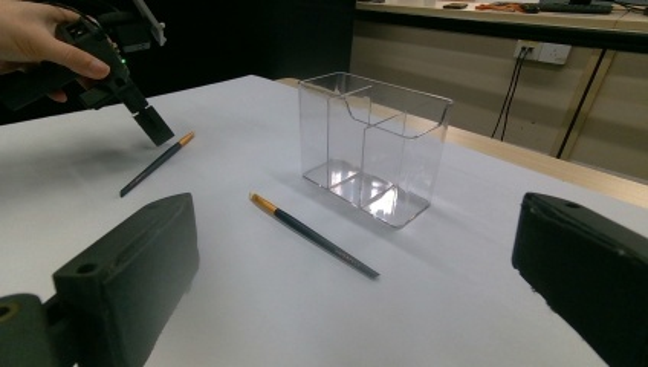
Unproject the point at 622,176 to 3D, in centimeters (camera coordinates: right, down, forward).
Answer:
(110.4, -2.3, 121.6)

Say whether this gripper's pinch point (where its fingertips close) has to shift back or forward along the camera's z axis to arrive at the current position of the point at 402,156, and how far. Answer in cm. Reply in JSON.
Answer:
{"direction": "forward", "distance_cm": 13.4}

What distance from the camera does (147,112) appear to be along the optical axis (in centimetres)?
35.1

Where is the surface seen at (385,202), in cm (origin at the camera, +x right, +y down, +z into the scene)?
(5.2, 1.7, 27.8)

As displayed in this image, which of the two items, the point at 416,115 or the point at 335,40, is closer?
the point at 416,115

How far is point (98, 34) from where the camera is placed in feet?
1.023

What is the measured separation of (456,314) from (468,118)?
4.716 ft

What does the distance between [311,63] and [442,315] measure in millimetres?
1197

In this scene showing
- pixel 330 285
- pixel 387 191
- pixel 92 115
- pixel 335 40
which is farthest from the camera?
pixel 335 40

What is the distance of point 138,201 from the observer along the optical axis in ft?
1.041

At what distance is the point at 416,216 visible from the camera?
0.299 metres

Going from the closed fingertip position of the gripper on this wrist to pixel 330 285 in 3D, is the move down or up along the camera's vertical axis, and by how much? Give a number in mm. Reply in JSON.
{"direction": "down", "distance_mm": 65}

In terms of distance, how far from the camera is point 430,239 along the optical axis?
274 mm

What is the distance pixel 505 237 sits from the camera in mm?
276

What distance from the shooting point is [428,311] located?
215mm

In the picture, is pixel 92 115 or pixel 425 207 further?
pixel 92 115

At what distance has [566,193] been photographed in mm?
331

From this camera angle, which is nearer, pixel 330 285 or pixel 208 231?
pixel 330 285

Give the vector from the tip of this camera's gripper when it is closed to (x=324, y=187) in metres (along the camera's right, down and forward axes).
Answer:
(-0.007, -0.002, 0.220)

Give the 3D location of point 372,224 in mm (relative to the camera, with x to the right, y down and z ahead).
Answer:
(43, 36, 290)

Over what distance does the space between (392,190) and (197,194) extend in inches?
7.40

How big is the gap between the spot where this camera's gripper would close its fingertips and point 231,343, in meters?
0.136

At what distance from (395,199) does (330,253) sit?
0.067 meters

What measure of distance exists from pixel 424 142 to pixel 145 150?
0.331m

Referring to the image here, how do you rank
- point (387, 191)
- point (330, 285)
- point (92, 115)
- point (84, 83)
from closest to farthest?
point (330, 285) < point (387, 191) < point (84, 83) < point (92, 115)

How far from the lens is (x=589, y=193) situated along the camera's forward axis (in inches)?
13.03

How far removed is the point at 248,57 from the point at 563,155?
4.103 feet
